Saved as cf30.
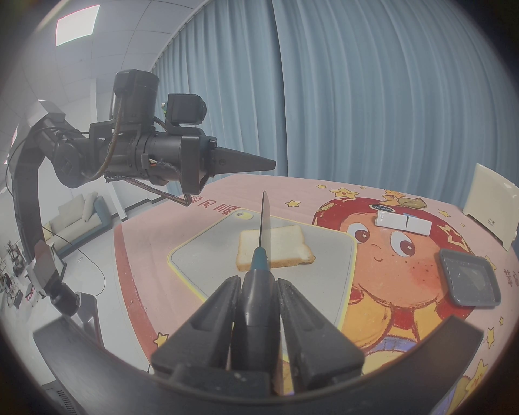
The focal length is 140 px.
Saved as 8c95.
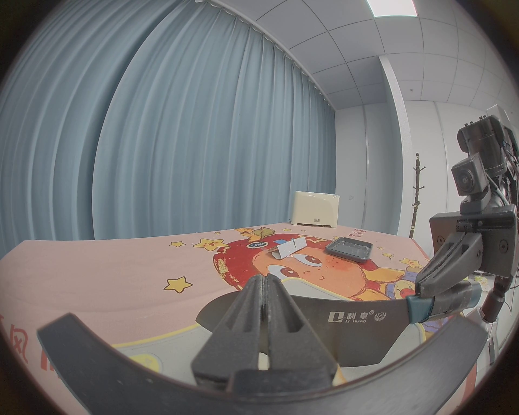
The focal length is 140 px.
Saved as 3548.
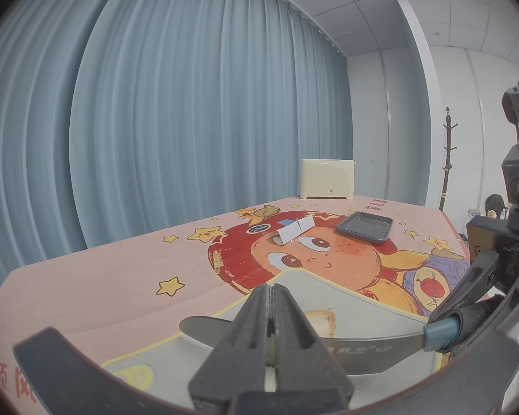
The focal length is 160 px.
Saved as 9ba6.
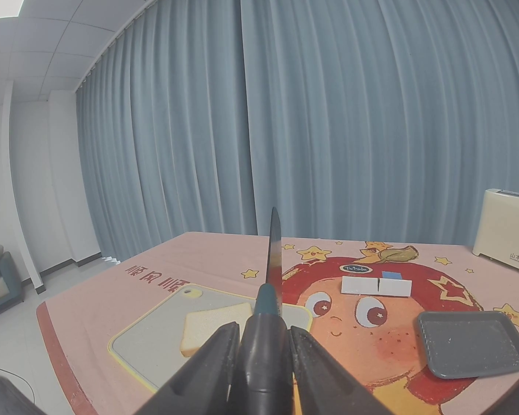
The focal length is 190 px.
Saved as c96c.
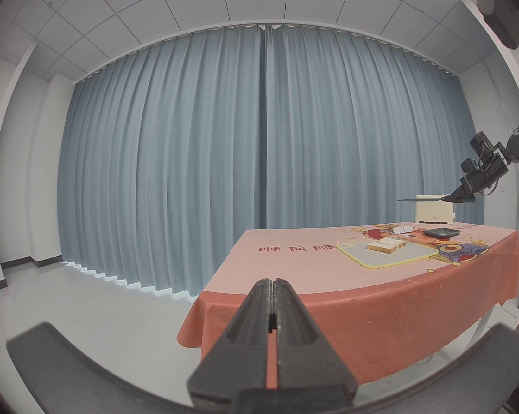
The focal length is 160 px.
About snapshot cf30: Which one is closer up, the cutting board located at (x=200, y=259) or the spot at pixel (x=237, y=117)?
The cutting board located at (x=200, y=259).
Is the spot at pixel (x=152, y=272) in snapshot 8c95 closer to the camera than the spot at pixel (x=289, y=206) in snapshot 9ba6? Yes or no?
Yes.
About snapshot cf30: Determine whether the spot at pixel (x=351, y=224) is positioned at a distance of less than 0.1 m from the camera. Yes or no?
No.
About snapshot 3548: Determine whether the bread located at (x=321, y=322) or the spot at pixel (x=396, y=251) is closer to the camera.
The bread located at (x=321, y=322).
